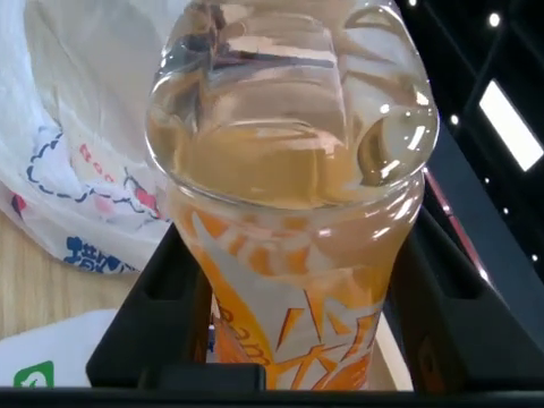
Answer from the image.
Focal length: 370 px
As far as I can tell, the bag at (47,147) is 200 millimeters from the camera.
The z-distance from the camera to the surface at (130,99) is 410 millimeters.
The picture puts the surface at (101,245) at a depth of 224 millimeters.
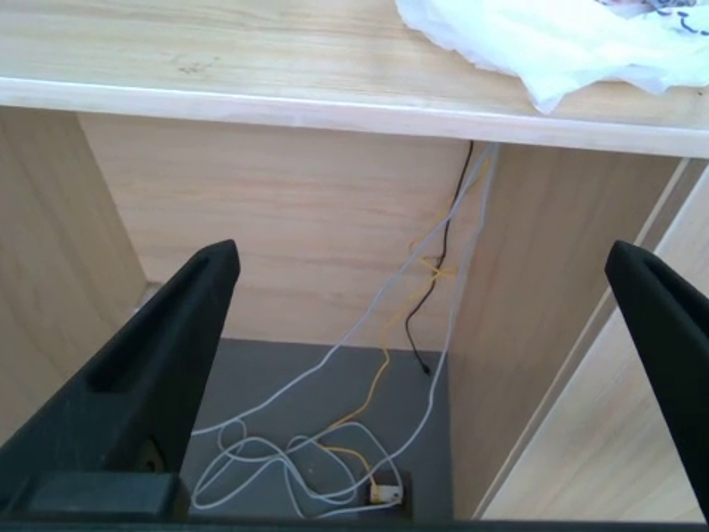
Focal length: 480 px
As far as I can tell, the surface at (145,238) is 1107 millimeters from the camera.
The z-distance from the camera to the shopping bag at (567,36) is 285 millimeters.
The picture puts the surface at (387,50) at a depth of 354 millimeters.
